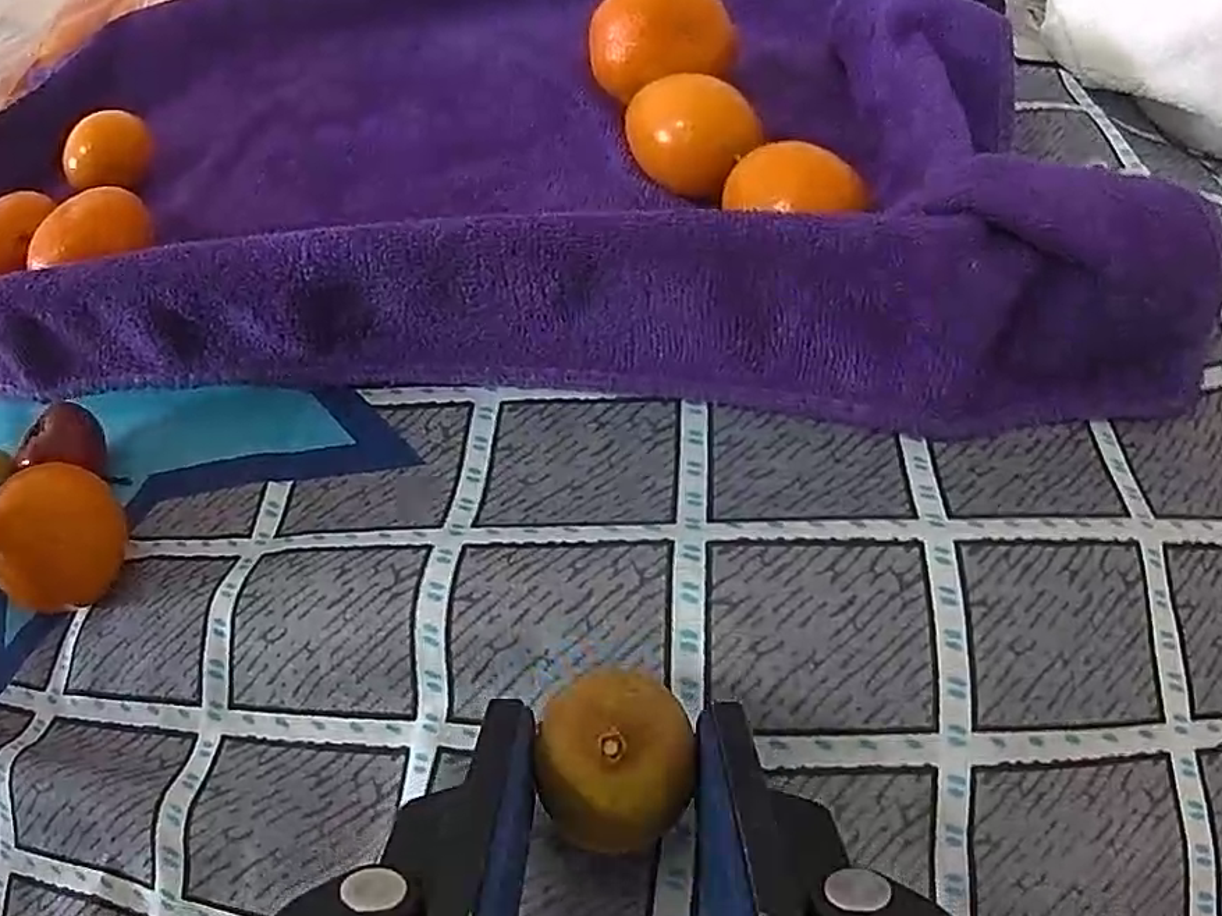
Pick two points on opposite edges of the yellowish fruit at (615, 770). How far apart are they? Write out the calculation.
Physical span ≈ 2.6 cm
Edge pixels: (615, 668), (615, 854)
Span in the image = 854 - 668 = 186 px
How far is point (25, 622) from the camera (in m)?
0.157
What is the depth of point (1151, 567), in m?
0.134
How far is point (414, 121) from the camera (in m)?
0.246
